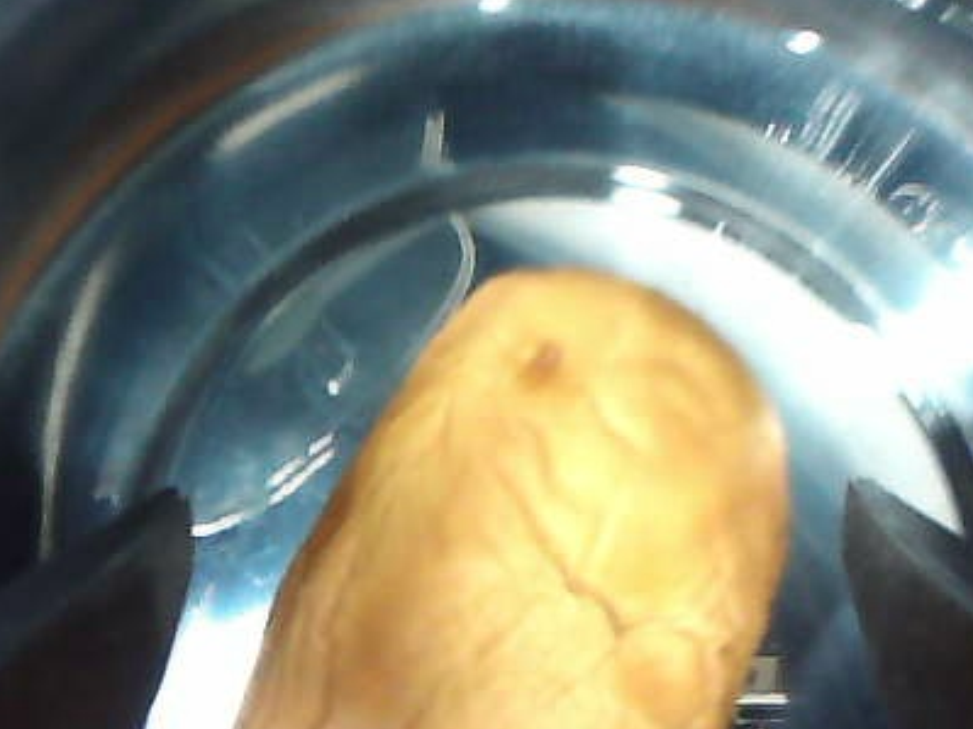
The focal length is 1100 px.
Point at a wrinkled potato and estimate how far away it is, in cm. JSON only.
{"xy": [523, 603], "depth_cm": 10.7}
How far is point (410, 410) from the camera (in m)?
0.118
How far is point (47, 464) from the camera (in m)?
0.171
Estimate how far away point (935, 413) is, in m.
0.167
